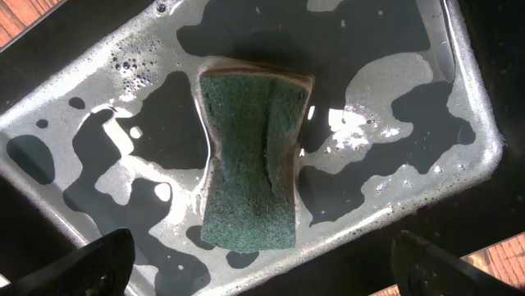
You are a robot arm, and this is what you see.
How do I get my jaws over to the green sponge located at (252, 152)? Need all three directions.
Left 0.4 centimeters; up 1.6 centimeters; forward 4.0 centimeters

